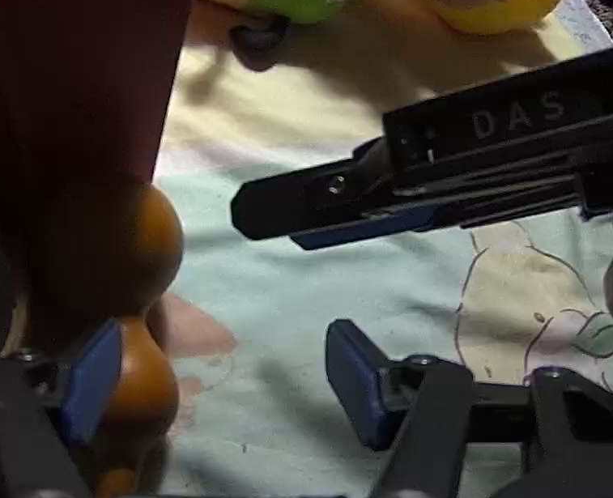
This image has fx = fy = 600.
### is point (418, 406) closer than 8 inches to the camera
yes

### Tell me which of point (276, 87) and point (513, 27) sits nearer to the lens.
point (276, 87)

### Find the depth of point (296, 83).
about 12.8 inches

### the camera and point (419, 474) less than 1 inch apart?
no

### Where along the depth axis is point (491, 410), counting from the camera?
about 3.8 inches

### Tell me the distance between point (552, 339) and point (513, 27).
about 9.5 inches

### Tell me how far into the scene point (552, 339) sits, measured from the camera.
about 11.3 inches

